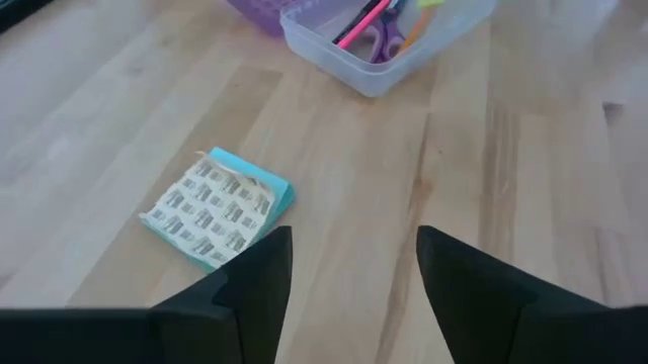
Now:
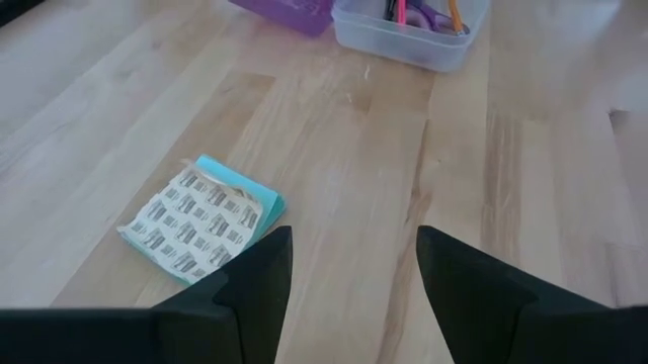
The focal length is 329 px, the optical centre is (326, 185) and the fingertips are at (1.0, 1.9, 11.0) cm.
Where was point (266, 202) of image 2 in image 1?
[278, 190]
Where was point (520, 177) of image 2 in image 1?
[517, 167]
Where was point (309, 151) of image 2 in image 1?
[316, 143]
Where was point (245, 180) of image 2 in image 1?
[257, 170]
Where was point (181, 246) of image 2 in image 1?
[199, 231]
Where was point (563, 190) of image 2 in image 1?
[558, 180]
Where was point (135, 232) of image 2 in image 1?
[155, 218]
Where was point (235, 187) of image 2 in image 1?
[248, 176]
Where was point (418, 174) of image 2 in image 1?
[420, 164]
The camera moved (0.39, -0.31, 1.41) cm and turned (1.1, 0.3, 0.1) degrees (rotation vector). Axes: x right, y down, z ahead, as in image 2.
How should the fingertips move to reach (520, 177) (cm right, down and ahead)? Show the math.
In image 1: (517, 167)
Lens distortion: small
Corrected for the turn = (517, 167) rotated by (-1.1, -0.3, -0.1) degrees = (515, 173)
Parallax in x = 515 - 520 = -5 px, too small to triangulate
Depth by eye ≈ 23.1 cm
Right of the camera ≈ 13.8 cm
Down from the camera ≈ -0.5 cm
Offset = (right, down, depth) - fingertips = (13.8, -0.5, 23.1) - (1.0, 1.9, 11.0) = (12.8, -2.4, 12.1) cm
Between the fingers? no
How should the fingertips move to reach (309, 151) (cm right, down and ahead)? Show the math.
In image 1: (316, 143)
Lens distortion: small
Corrected for the turn = (316, 143) rotated by (-1.1, -0.3, -0.1) degrees = (314, 149)
Parallax in x = 314 - 309 = 5 px, too small to triangulate
Depth by eye ≈ 25.3 cm
Right of the camera = (x - centre x) * depth / focal length = (309 - 326) * 25.3 / 329 = -1.3 cm
Down from the camera = (y - centre y) * depth / focal length = (151 - 185) * 25.3 / 329 = -2.6 cm
Offset = (right, down, depth) - fingertips = (-1.3, -2.6, 25.3) - (1.0, 1.9, 11.0) = (-2.3, -4.5, 14.3) cm
Between the fingers? no
